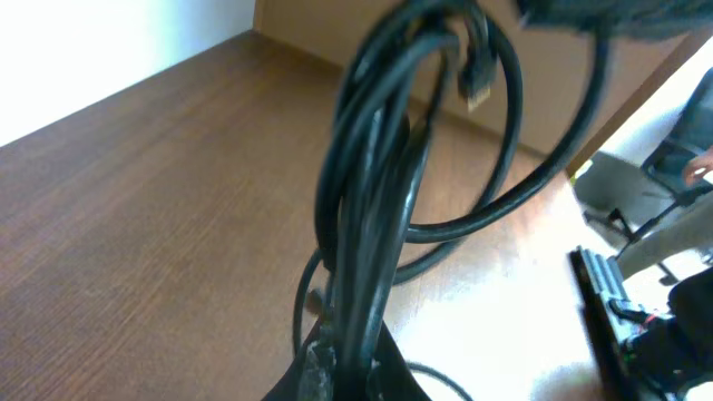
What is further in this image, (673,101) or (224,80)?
(673,101)

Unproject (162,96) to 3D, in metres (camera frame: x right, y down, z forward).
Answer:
(-0.303, -0.163, 0.557)

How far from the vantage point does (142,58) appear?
551mm

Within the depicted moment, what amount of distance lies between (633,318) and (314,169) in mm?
469

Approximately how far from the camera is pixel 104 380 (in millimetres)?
270

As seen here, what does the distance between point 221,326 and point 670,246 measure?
6.796 ft

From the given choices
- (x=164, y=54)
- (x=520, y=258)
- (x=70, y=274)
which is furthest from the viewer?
(x=164, y=54)

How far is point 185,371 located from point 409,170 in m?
0.291

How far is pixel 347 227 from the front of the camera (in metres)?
0.090

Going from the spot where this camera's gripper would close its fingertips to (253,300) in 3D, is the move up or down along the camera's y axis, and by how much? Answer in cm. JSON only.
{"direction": "down", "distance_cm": 6.4}

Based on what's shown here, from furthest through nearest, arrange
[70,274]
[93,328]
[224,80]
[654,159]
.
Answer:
[654,159], [224,80], [70,274], [93,328]

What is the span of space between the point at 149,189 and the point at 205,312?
0.575 ft

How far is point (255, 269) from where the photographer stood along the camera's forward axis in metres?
0.383

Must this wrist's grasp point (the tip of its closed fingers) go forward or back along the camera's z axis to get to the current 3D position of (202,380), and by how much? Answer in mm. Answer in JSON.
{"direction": "forward", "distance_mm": 195}

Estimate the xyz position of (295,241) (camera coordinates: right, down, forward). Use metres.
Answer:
(-0.073, 0.047, 0.428)

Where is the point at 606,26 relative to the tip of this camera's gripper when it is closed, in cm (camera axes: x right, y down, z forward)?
(8.0, -8.9, 1.8)

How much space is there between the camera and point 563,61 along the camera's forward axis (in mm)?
744

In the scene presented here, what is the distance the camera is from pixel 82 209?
37.0 cm

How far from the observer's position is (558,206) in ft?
2.274

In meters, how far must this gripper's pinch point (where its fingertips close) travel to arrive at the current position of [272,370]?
0.256

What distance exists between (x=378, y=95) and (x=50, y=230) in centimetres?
39.6

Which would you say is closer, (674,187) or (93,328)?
(93,328)

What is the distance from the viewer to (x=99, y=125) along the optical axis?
18.40 inches

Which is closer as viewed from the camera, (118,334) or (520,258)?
(118,334)

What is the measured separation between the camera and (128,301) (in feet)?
1.044

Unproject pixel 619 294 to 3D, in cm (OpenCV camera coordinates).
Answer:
(37.4, 13.2, 50.9)

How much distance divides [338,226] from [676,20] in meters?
0.136
